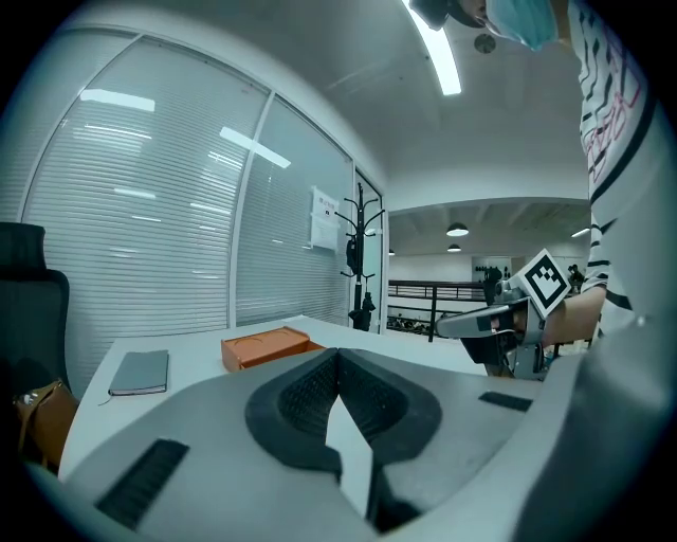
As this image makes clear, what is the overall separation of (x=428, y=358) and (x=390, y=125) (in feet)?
10.32

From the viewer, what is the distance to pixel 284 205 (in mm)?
978

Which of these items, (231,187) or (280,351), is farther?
(231,187)

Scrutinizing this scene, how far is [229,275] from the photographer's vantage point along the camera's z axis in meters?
0.71

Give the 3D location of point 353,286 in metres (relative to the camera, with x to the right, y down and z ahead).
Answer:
(0.173, 0.146, 1.594)

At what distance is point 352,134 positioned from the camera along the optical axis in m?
1.67

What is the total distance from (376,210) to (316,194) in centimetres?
134.7

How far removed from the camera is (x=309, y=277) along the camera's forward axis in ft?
3.84

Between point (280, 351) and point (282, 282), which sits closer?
point (280, 351)

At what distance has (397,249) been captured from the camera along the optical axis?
456.1 centimetres

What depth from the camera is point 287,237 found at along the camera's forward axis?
101.2 cm

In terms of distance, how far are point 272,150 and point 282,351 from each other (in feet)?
3.78

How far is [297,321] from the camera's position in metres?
0.93

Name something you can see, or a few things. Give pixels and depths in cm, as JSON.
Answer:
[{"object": "box", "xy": [266, 345], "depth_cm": 43.3}]

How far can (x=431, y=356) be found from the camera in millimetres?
496

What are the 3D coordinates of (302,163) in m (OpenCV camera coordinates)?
(-0.261, -0.822, 1.071)

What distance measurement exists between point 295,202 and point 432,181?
2197 mm

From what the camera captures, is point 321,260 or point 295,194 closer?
point 295,194
